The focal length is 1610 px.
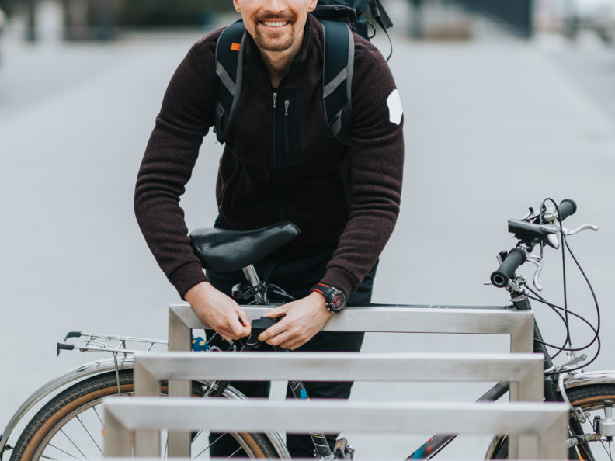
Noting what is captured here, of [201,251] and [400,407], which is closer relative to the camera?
[400,407]

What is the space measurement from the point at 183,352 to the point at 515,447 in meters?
0.83

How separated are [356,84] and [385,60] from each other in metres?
0.18

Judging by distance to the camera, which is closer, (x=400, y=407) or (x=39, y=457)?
(x=400, y=407)

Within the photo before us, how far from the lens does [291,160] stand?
3.95 metres

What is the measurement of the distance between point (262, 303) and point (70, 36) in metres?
28.4

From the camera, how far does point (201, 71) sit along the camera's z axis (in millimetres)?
3918

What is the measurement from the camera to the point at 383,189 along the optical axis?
3.93 m

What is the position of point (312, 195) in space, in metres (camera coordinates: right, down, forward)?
(0.01, -0.09, 4.08)

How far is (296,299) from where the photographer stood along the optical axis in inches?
166

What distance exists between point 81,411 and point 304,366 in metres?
0.87

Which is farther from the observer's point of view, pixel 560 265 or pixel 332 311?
pixel 560 265

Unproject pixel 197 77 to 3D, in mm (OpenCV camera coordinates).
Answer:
(-267, -372, 3918)

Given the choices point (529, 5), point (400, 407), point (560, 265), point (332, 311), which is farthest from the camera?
point (529, 5)

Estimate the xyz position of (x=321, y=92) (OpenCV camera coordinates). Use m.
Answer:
(0.03, -0.33, 3.88)

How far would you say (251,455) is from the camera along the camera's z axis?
13.2 feet

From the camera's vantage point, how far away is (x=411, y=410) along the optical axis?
2.93 metres

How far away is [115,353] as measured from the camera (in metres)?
3.98

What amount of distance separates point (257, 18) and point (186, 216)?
7628 millimetres

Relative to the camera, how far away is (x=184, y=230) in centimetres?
395

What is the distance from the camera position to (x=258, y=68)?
388 cm

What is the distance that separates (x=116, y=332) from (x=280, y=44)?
421 centimetres

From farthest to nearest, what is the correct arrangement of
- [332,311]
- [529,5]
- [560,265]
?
[529,5], [560,265], [332,311]
